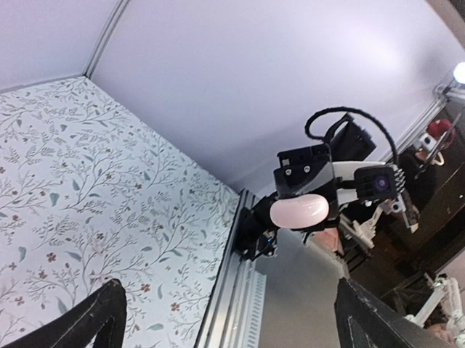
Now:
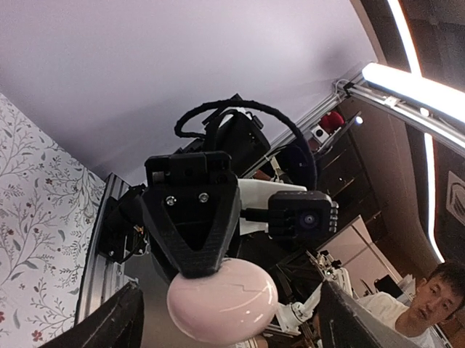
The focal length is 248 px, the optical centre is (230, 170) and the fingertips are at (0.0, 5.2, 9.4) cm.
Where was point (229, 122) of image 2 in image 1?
[344, 129]
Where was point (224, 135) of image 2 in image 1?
[341, 138]
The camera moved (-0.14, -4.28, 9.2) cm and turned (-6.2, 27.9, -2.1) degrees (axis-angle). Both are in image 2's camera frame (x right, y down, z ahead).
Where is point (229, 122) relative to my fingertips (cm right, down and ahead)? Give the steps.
In image 1: (344, 129)
Lens distortion: too large to triangulate
Depth ≈ 25.5 cm
Right of the camera ≈ 0.0 cm
Down from the camera ≈ -5.1 cm
Offset = (right, down, depth) - fingertips = (0.0, -5.1, 25.5) - (0.0, 5.2, 9.4) = (0.0, -10.3, 16.1) cm
Between the fingers? no
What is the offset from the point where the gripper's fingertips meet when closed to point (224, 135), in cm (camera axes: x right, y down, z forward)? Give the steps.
In image 1: (341, 138)
Lens distortion: too large to triangulate
Depth ≈ 25.2 cm
Right of the camera = (x - centre x) × depth / focal length = (224 - 230) × 25.2 / 248 = -0.6 cm
Down from the camera = (y - centre y) × depth / focal length = (135 - 170) × 25.2 / 248 = -3.6 cm
Offset = (right, down, depth) - fingertips = (-0.6, -3.6, 25.2) - (0.0, 5.2, 9.4) = (-0.6, -8.8, 15.8) cm
Between the fingers? no
